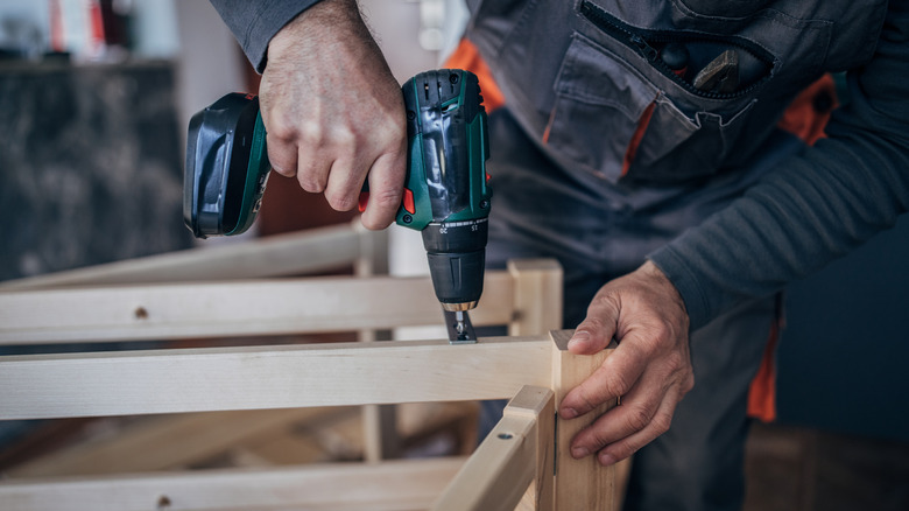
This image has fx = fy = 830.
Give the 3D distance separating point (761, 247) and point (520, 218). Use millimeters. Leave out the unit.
235
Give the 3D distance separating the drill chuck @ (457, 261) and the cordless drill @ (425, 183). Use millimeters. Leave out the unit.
56
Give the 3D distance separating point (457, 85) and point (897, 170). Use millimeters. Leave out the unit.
345
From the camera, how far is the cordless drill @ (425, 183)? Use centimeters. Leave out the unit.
54.5
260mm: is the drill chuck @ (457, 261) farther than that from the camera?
Yes
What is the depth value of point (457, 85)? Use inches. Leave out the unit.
20.9
